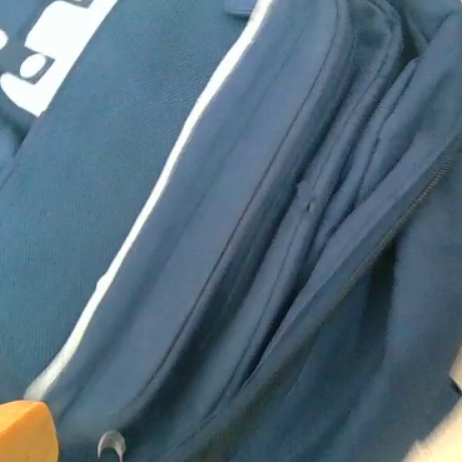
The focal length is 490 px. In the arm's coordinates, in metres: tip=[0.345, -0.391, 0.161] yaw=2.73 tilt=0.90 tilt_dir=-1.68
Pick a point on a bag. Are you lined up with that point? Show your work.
Bag: pixel (189, 192)
Spot straight below the gripper: (358, 427)
Error right in the image ≈ -0.062 m
Error up in the image ≈ 0.091 m
Image right, in the arm's axes = (cos(yaw), sin(yaw)) = (cos(2.73), sin(2.73)) = (-0.916, 0.400)
Image up, in the arm's axes = (-sin(yaw), cos(yaw)) = (-0.400, -0.916)
Move = error right · image right + error up · image up = -0.062 · (-0.916, 0.400) + 0.091 · (-0.400, -0.916) = (0.020, -0.108) m
Goal = tip + move = (0.345, -0.391) + (0.020, -0.108) = (0.365, -0.499) m
Length of the move = √(0.020² + (-0.108)²) = 0.110 m
Lined up (within 0.02 m)? 0.110 ≥ 0.02, so no
